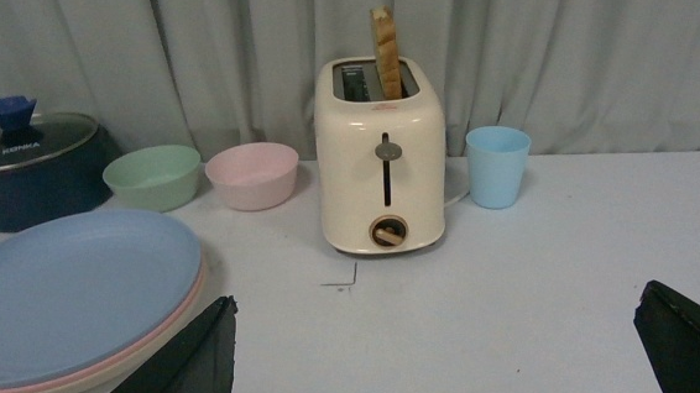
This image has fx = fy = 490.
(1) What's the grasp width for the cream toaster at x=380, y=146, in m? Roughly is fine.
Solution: 0.12 metres
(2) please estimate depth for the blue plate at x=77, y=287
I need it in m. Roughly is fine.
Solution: 0.49 metres
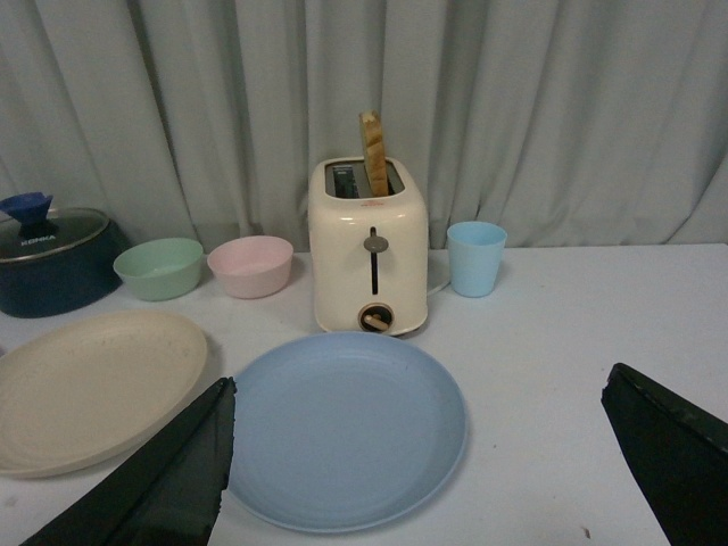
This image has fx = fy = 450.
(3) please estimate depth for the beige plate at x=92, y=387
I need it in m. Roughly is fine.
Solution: 0.46 metres
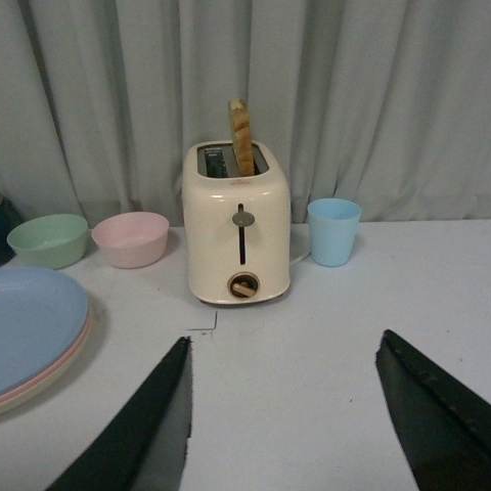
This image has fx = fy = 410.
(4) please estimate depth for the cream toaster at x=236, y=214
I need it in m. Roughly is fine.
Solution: 0.44 metres
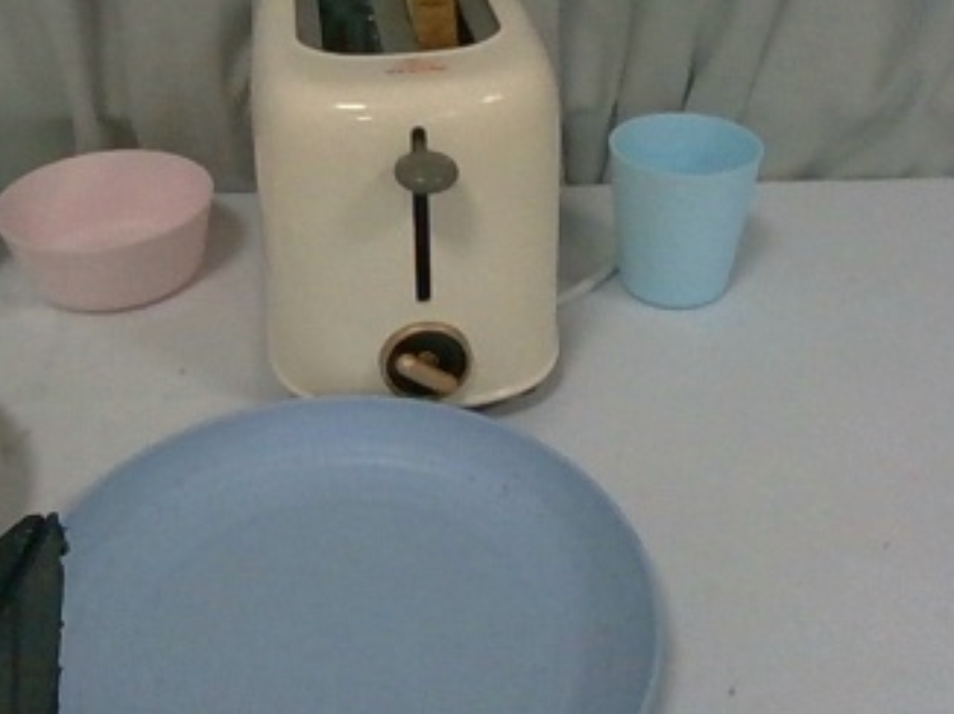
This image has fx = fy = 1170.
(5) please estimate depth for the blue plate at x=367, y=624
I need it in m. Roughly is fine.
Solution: 0.42 metres
